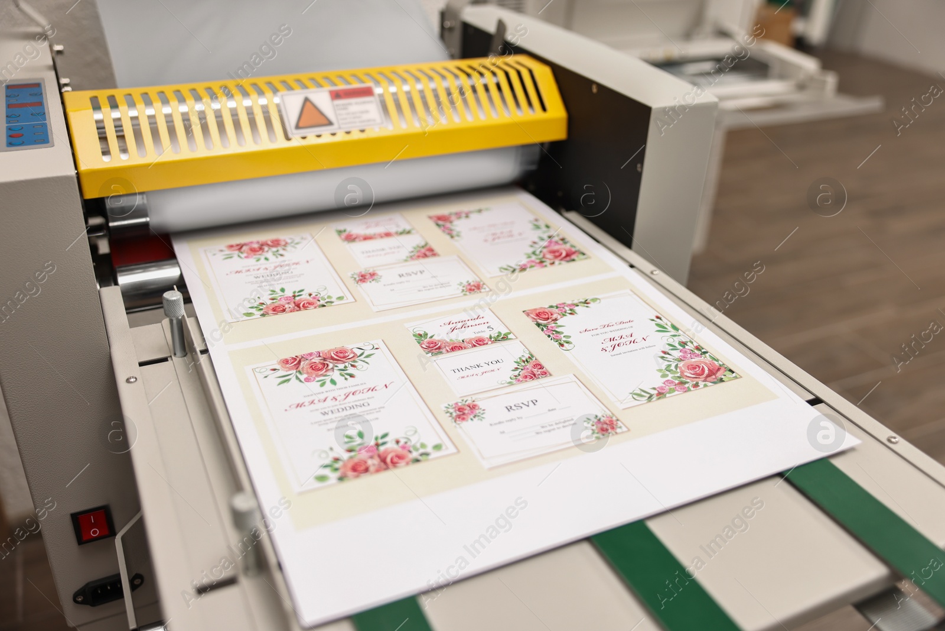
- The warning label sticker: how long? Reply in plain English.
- It's 93 mm long.
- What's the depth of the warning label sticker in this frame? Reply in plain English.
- 976 mm or so.
